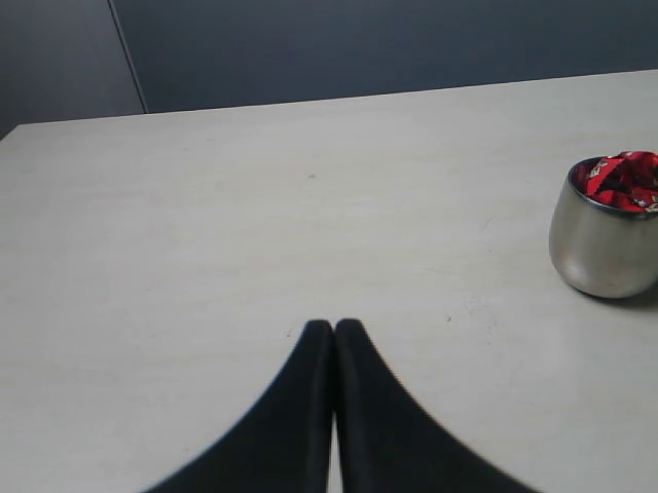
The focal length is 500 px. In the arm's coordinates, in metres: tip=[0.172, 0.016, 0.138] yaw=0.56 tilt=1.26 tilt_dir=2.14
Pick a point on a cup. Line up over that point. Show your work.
Cup: pixel (601, 248)
Spot straight below the gripper: below the image
Error right in the image ≈ 0.172 m
Error up in the image ≈ 0.179 m
Image right, in the arm's axes = (cos(yaw), sin(yaw)) = (cos(0.56), sin(0.56)) = (0.847, 0.531)
Image up, in the arm's axes = (-sin(yaw), cos(yaw)) = (-0.531, 0.847)
Move = error right × image right + error up × image up = 0.172 × (0.847, 0.531) + 0.179 × (-0.531, 0.847) = (0.051, 0.243) m
Target = tip + move = (0.172, 0.016) + (0.051, 0.243) = (0.223, 0.259) m
Distance to move = √(0.051² + 0.243²) = 0.248 m
Lined up to begin with (within 0.02 m)? 0.248 ≥ 0.02, so no
